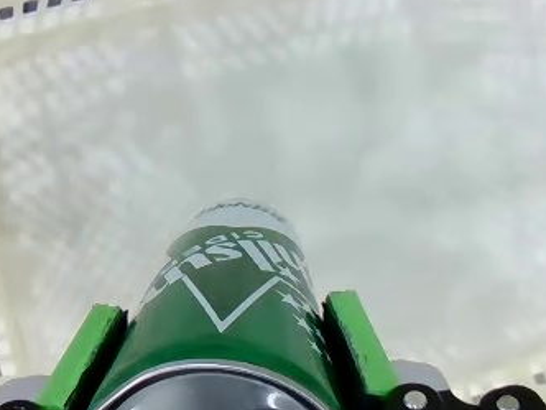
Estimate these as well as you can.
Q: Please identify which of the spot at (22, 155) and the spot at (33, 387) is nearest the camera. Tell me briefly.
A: Should be the spot at (33, 387).
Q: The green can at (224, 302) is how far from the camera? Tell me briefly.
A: Around 0.121 m.
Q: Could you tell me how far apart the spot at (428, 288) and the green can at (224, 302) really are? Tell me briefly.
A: My estimate is 0.220 m.
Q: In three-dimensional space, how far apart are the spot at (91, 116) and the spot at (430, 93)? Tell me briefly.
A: 0.178 m
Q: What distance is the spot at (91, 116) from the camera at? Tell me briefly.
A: I'd estimate 0.291 m.
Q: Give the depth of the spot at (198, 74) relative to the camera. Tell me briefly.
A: Looks like 0.294 m.
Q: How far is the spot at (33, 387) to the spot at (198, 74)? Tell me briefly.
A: Close to 0.212 m.
